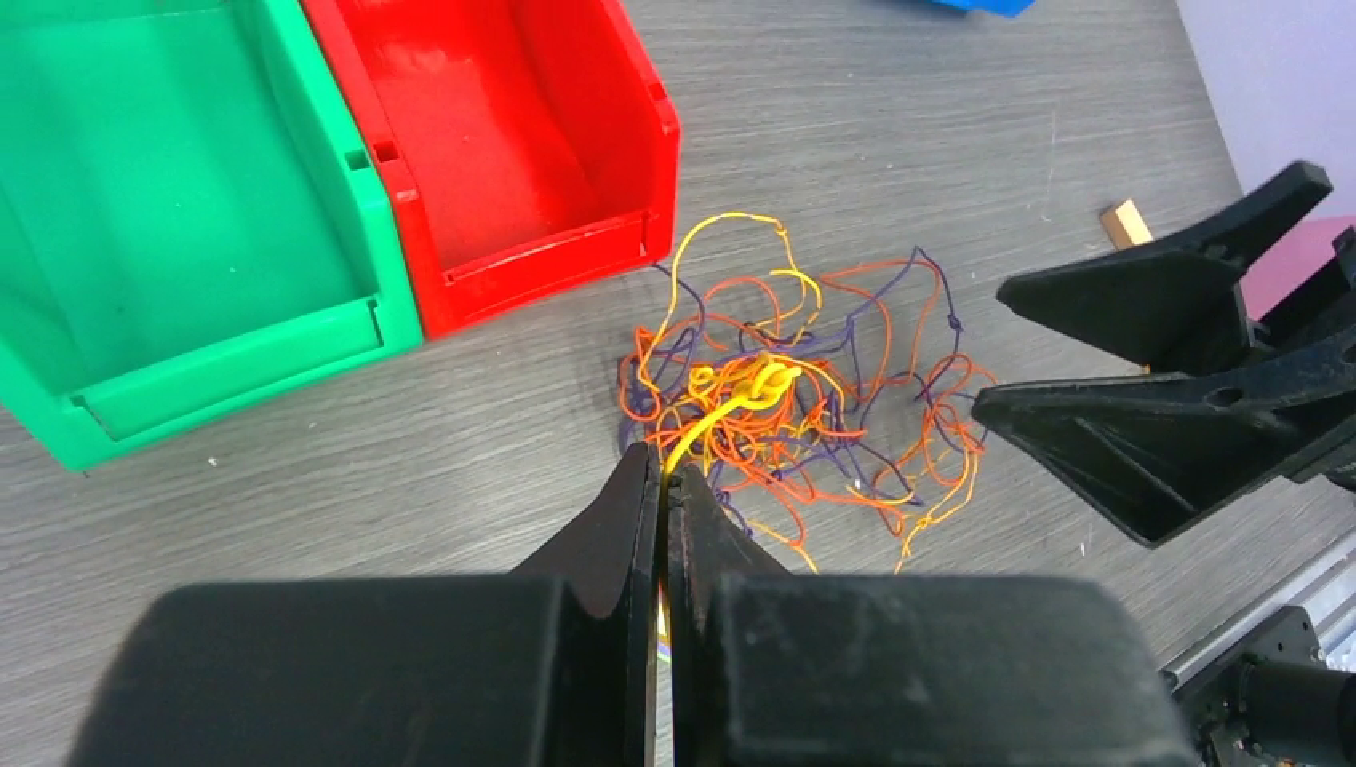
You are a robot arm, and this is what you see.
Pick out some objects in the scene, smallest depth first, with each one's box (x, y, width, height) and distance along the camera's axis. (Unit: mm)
green plastic bin: [0, 0, 422, 468]; 274 mm
red plastic bin: [302, 0, 378, 339]; 337 mm

